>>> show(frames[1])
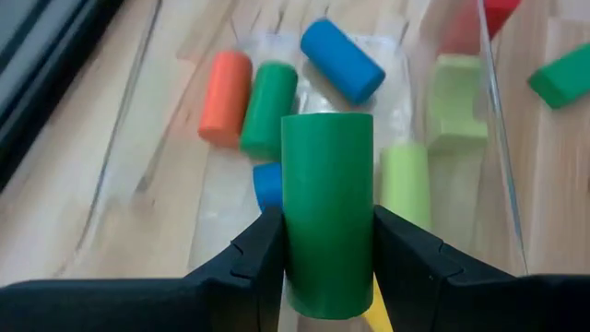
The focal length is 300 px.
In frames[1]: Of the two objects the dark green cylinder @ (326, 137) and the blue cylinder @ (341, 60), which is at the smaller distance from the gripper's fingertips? the dark green cylinder
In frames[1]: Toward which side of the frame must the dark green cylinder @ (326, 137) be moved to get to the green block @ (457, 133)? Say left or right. right
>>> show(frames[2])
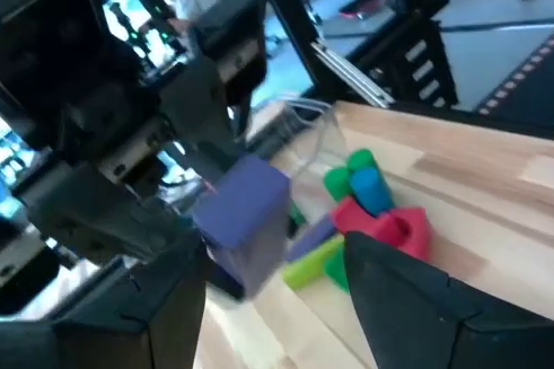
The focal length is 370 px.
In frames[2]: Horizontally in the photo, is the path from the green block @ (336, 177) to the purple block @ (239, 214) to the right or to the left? left
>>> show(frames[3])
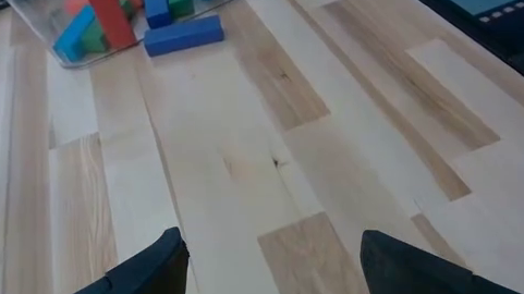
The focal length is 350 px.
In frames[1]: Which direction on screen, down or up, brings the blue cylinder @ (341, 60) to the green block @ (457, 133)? down
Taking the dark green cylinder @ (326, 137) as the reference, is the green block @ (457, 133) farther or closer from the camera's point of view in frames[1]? farther
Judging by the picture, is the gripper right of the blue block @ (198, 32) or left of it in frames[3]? right
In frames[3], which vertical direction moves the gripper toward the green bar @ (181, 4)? up
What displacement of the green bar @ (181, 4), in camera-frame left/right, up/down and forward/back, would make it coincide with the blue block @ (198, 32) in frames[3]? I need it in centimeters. 2.3 centimeters to the right / 4.4 centimeters down / 3.5 centimeters back
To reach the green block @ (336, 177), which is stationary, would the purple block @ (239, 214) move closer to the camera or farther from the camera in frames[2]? farther
